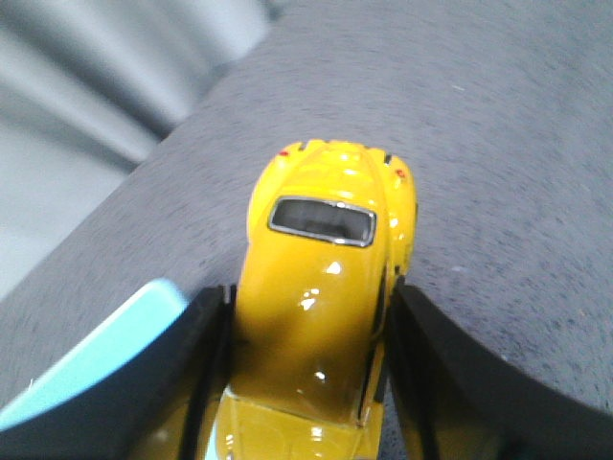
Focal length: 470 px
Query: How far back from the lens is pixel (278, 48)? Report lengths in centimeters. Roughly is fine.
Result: 46 centimeters.
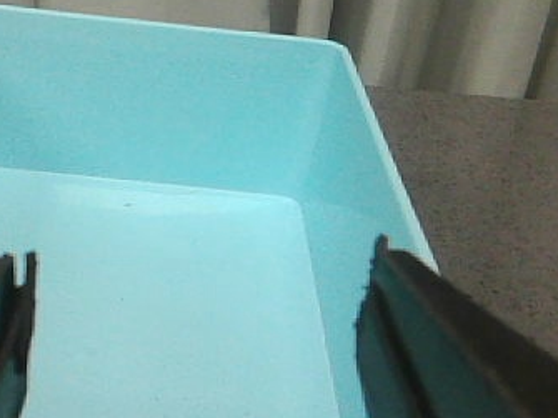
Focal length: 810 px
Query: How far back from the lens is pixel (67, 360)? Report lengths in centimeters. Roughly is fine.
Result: 36 centimeters.
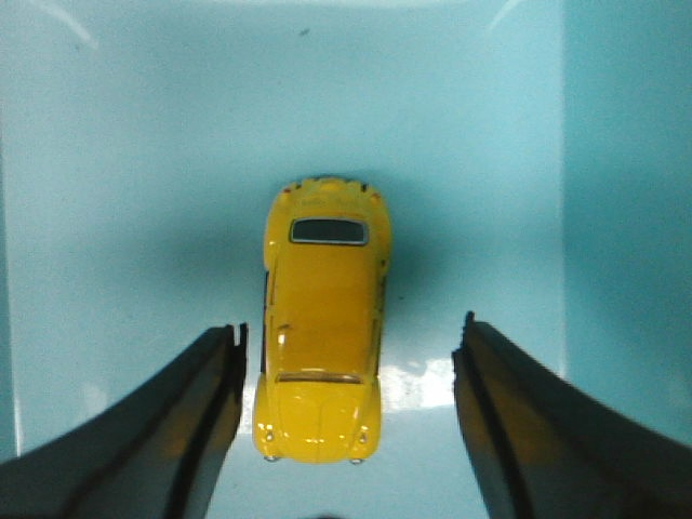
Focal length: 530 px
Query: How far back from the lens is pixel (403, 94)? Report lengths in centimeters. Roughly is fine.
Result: 21 centimeters.
